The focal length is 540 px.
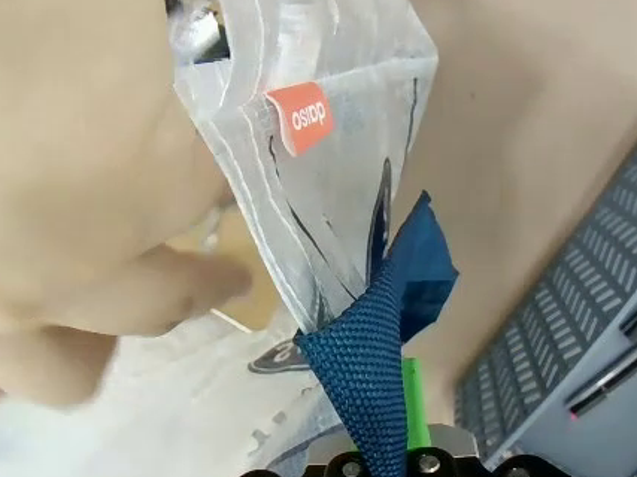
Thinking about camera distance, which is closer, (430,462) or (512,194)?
(430,462)

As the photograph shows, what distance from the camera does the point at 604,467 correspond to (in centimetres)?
38.5

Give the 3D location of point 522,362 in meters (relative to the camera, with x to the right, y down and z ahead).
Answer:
(0.122, 0.073, 0.304)

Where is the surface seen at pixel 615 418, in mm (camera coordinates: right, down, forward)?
(238, 140, 375)

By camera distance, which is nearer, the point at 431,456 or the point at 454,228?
the point at 431,456

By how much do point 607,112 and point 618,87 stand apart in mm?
20

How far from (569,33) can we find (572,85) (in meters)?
0.036

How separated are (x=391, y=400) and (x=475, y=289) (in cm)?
28.5

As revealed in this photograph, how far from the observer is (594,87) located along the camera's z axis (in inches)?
13.00

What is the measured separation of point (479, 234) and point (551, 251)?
54mm

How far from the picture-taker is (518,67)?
0.339 metres

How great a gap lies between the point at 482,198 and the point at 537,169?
0.044 metres

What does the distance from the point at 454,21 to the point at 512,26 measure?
40 mm

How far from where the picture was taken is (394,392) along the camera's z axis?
112mm

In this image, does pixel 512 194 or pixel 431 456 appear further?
pixel 512 194

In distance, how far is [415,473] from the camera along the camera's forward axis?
0.099 meters

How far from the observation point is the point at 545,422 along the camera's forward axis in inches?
15.26

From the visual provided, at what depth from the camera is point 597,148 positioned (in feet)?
1.111

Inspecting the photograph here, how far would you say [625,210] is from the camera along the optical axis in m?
0.287

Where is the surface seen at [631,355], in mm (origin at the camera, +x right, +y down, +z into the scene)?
(236, 85, 356)

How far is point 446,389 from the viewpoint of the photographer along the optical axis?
1.305 ft
